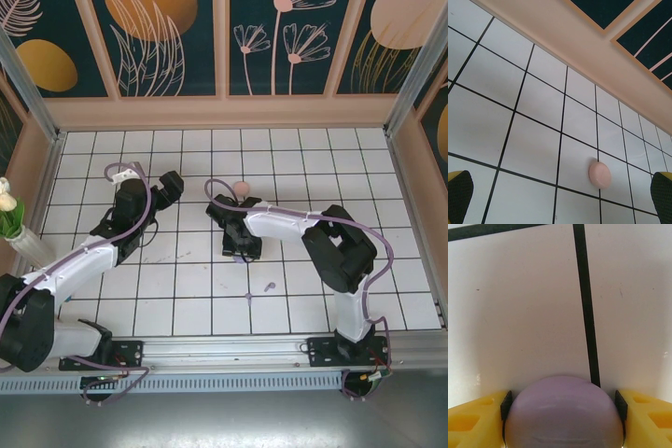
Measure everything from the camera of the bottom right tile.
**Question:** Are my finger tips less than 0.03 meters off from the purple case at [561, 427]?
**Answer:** yes

